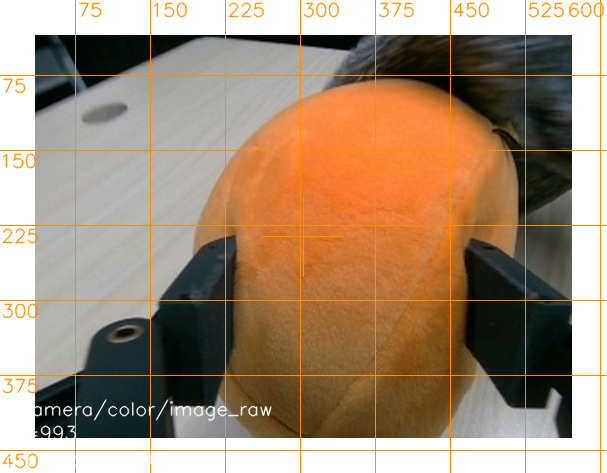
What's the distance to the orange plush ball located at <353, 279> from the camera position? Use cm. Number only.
7.5
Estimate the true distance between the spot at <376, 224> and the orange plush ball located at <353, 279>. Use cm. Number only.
1.3
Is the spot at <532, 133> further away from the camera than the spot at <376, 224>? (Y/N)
Y
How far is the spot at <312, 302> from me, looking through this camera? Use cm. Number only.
7.5
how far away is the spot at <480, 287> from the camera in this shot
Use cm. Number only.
7.8
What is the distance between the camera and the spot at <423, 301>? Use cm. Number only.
7.4
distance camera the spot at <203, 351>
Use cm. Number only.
6.8
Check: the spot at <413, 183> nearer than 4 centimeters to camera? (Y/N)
N
